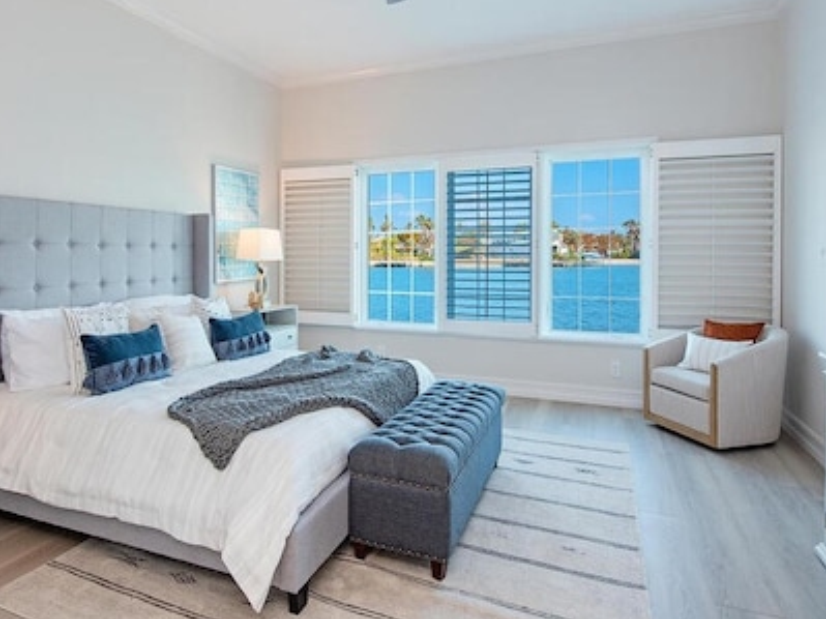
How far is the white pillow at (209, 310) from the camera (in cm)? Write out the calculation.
Opposite edges: (192, 310), (230, 310)
Actual span ≈ 28.0 cm
Span in the image = 230 - 192 = 38 px
Focal length ≈ 570 px
Distance from the camera = focal length × actual span / span in the image = 570 × 28.0 / 38 = 420.0 cm
